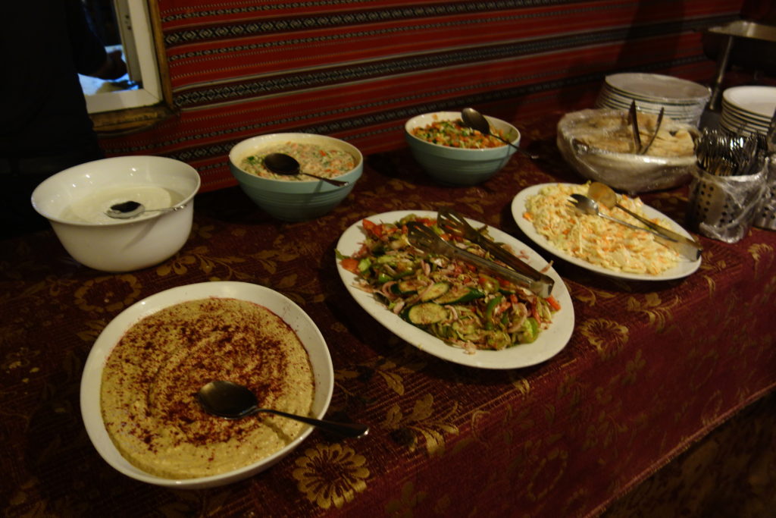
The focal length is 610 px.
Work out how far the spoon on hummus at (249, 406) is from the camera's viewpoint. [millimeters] 666 millimetres
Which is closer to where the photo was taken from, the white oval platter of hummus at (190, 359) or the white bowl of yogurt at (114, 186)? The white oval platter of hummus
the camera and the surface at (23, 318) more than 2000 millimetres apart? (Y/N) N
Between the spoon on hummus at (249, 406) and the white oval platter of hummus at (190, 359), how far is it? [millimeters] 110 millimetres
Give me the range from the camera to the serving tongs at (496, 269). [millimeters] 872 millimetres
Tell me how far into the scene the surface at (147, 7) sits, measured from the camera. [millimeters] 1137 millimetres
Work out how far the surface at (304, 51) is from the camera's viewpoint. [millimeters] 1348 millimetres
